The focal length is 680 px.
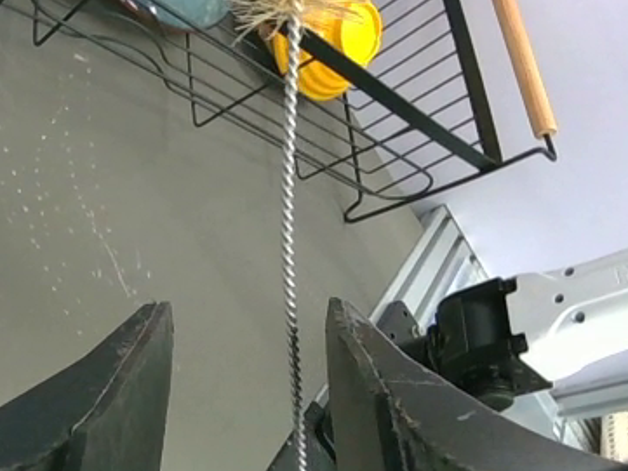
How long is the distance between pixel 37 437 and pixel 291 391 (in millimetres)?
426

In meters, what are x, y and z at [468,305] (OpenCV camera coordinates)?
(0.115, 0.052, 0.526)

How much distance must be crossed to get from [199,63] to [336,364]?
495 millimetres

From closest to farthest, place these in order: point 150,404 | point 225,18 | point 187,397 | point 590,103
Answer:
point 150,404 → point 187,397 → point 225,18 → point 590,103

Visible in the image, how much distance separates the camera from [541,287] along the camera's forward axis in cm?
49.6

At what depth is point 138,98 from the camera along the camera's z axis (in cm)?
50.4

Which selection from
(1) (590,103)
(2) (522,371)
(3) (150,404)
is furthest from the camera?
(1) (590,103)

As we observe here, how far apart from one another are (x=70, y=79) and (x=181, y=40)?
0.14 metres

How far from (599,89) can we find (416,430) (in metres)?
0.73

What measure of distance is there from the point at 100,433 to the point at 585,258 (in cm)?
81.7

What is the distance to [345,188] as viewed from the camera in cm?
69.4

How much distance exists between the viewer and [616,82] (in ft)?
2.37

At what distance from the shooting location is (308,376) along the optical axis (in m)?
0.54

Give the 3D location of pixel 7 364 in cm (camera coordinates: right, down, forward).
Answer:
(-16.4, 6.9, 34.8)

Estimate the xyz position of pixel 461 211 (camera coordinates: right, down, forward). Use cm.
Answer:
(17.9, -3.0, 85.8)

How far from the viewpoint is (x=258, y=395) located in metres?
0.49

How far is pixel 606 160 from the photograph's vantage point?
2.506ft

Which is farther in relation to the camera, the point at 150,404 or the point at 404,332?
the point at 404,332

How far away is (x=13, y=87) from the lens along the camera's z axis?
416 mm

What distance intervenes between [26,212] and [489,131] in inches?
15.84

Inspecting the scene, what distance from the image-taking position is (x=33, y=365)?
1.179ft

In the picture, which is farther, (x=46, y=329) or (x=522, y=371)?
(x=522, y=371)

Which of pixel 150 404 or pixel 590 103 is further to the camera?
pixel 590 103
